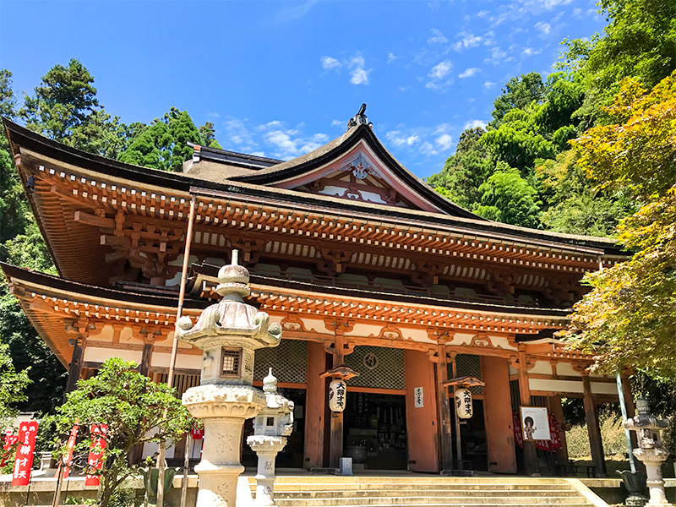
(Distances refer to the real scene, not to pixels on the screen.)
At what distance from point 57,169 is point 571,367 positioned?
548 inches

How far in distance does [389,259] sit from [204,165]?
28.0 ft

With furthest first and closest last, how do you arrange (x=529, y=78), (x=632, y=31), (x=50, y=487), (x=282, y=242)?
(x=529, y=78) > (x=632, y=31) > (x=282, y=242) > (x=50, y=487)

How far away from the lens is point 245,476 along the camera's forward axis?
9555 mm

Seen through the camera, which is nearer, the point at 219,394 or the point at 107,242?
the point at 219,394

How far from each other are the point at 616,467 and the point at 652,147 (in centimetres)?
1717

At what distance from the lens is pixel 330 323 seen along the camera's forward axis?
12.2m

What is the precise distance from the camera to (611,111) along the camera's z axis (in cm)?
1119

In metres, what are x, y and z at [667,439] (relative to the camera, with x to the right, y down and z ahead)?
(14.07, 7.94, 21.33)

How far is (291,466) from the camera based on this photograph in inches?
549

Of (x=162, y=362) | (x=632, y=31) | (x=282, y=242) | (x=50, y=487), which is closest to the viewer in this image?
(x=50, y=487)

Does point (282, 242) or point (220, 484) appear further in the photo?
point (282, 242)

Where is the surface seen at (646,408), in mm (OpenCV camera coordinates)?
(6640, 3334, 10758)

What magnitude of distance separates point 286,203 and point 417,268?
470 cm

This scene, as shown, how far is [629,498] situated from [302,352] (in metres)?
8.49

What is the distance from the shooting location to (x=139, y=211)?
37.6ft

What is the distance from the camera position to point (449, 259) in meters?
14.4

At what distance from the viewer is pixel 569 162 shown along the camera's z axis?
87.3 ft

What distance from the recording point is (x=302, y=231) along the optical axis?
12.7 m

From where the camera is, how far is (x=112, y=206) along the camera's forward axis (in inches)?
442

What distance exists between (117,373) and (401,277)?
8.99m

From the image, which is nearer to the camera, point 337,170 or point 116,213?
point 116,213

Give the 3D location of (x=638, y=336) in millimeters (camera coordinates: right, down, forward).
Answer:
(5990, 1660, 9977)
